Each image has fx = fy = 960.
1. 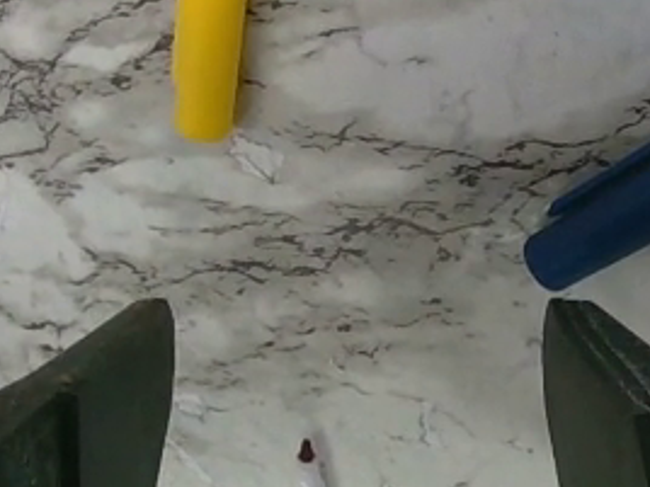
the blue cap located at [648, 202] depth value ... 148 mm
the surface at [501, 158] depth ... 165 mm
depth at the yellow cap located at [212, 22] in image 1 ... 166 mm
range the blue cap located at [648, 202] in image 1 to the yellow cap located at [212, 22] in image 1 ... 80 mm
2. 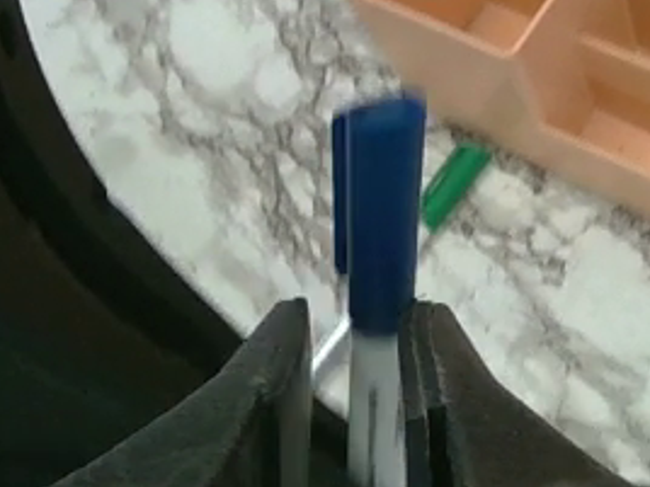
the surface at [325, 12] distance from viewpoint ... 475 mm
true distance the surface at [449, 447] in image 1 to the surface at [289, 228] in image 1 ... 57 mm
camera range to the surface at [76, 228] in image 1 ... 215 mm
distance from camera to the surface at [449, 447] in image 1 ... 199 mm
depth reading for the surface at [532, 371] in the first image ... 182 mm
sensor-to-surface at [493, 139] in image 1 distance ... 164 mm
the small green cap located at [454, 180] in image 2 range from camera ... 394 mm
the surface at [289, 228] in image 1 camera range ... 191 mm
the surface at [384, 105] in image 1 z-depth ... 170 mm
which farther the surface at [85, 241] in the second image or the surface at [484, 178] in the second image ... the surface at [484, 178] in the second image
